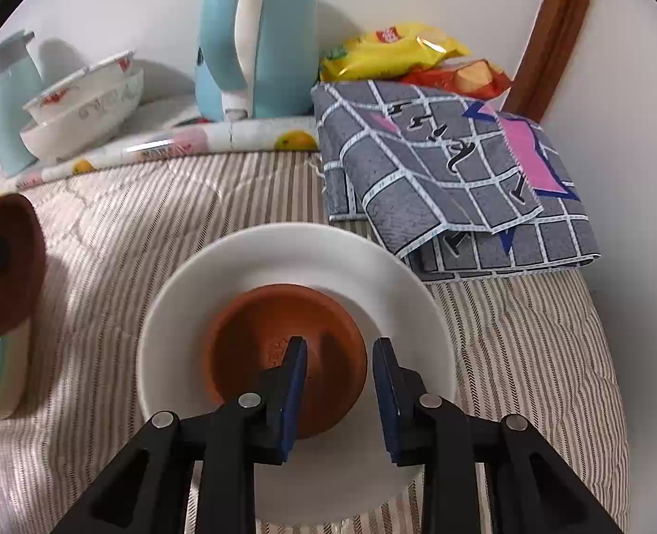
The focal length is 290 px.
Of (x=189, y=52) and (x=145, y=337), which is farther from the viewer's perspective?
(x=189, y=52)

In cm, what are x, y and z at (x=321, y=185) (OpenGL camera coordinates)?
(-0.6, 7.0, -24.1)

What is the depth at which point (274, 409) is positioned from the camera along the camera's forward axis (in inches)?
2.92

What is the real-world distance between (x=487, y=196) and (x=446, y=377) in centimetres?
17.3

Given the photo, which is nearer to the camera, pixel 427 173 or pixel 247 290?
pixel 247 290

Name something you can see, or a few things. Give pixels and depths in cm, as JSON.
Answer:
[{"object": "white bowl", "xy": [380, 290], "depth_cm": 13.1}, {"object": "folded grey checked cloth", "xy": [456, 172], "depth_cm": 21.1}, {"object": "small orange-brown bowl", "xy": [259, 342], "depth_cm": 13.0}]

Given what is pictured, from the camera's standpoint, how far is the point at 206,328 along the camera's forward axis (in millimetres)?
121

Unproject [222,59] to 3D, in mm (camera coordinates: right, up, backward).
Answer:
(-87, 166, -176)

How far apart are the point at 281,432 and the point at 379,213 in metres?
0.128

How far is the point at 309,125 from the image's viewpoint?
24.5cm

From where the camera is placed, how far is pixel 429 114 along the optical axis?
8.49 inches

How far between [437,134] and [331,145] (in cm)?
9.3

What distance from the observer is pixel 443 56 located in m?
0.246

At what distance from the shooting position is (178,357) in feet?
0.342

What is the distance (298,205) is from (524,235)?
198 mm

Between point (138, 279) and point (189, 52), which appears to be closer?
point (138, 279)

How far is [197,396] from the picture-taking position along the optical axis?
0.105m

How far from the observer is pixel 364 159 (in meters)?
0.174
